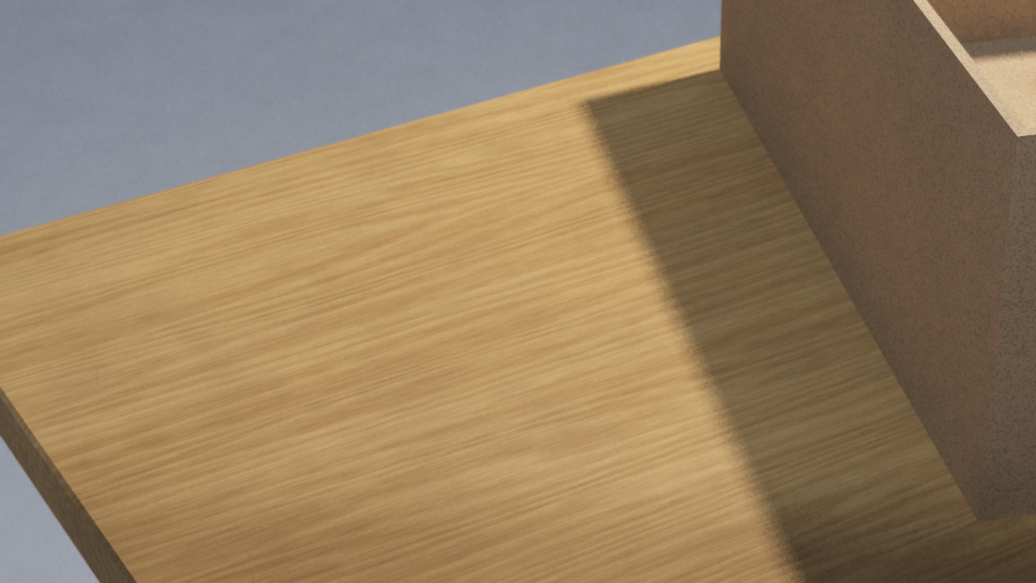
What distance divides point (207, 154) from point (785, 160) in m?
1.474

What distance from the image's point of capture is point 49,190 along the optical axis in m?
2.510

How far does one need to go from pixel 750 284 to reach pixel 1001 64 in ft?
0.843

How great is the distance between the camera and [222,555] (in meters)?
0.938

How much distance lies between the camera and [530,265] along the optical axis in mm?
1116

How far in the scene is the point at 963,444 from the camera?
0.955 metres

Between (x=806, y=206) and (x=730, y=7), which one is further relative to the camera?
(x=730, y=7)

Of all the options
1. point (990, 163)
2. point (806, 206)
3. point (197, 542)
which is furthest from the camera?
point (806, 206)

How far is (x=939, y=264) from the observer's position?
0.959 meters

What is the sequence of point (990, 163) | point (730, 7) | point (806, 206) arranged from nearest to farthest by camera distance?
point (990, 163), point (806, 206), point (730, 7)

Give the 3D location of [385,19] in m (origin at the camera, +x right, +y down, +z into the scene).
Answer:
(-0.155, -0.318, 2.843)

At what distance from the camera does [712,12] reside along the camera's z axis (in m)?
2.842

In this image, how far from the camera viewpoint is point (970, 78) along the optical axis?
0.899m

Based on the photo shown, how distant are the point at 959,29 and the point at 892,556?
1.453ft

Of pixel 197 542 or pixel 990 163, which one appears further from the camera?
pixel 197 542

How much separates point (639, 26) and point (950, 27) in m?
1.537

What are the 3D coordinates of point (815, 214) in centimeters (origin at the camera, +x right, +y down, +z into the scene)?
(13.8, -3.6, 113.0)

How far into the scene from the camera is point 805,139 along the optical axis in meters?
1.131

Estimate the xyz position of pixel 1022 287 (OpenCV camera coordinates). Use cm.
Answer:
(18.5, -0.1, 89.3)

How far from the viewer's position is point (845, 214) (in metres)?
1.081

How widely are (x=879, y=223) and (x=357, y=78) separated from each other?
172.6cm

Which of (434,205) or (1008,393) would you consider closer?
(1008,393)

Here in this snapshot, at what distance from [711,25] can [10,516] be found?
3.687 feet
